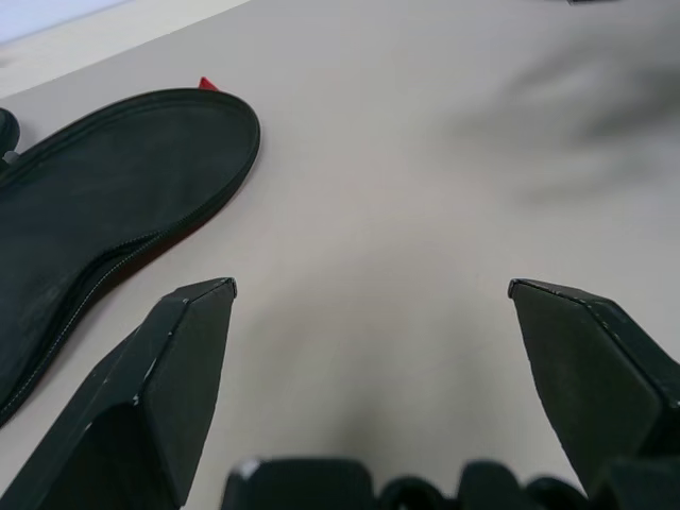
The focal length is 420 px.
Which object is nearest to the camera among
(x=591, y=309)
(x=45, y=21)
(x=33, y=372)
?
(x=591, y=309)

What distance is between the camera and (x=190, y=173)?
26.8cm

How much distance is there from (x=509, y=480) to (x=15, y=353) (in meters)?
0.214

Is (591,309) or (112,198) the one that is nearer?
(591,309)

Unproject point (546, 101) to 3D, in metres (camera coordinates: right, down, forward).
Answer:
(0.137, -0.104, 0.272)

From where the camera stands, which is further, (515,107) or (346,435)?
(515,107)

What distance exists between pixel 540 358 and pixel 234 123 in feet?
0.881

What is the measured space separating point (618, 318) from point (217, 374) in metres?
0.076

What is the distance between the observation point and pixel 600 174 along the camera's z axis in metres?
0.220

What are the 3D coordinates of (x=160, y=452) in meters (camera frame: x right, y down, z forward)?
(-0.026, 0.029, 0.062)

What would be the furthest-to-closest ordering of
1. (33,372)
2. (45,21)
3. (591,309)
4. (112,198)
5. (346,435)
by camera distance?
(45,21) > (112,198) > (33,372) > (346,435) > (591,309)

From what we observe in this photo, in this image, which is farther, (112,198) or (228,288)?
(112,198)

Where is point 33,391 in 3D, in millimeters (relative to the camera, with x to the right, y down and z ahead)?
(-137, 59, 186)

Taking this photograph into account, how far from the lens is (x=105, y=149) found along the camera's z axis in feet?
1.000

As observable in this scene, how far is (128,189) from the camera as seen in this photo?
0.267 m

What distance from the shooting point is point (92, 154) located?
0.303 metres

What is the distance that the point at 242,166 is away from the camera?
0.843 feet

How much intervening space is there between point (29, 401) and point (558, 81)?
0.358 meters

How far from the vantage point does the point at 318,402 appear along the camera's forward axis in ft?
0.472

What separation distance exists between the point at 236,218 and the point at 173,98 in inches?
6.18

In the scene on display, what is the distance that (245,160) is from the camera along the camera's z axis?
26.0 cm

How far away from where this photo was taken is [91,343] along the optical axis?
7.83 inches

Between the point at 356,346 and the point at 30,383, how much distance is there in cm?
14.7
